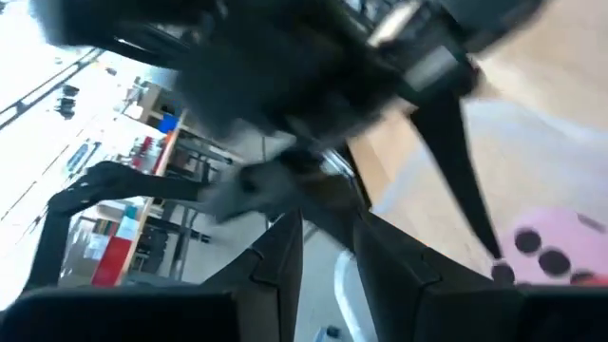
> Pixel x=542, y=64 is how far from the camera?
Estimated at 33.9 centimetres.
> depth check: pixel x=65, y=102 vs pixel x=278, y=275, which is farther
Farther: pixel x=65, y=102
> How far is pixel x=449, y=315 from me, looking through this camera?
Somewhere near 5.0 centimetres.
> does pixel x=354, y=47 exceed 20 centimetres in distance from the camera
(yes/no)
no
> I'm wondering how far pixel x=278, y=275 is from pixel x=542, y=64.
Around 41.2 centimetres, point to point.
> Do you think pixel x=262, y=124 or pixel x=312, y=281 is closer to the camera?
Pixel x=262, y=124, I think.
